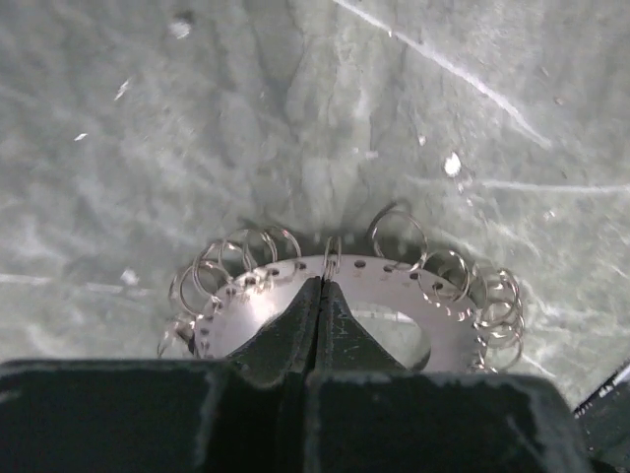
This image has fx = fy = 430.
In this image, the depth of the point at [183, 128] is roughly 14.2 centimeters.
Of the point at [372, 100] and the point at [606, 335], the shallower in depth is the point at [372, 100].
Going straight from the point at [471, 149] to the point at [6, 356] covers 25.4 centimeters.
In this image, the depth of the point at [565, 74] is roughly 12.3 centimeters.
The z-distance from the camera to the point at [6, 356] is 23.4 centimeters.
Along the camera's viewing axis, the point at [133, 278] is 19.0 centimeters out.
From where the picture was taken, the point at [471, 149] is about 14.1 centimeters away.
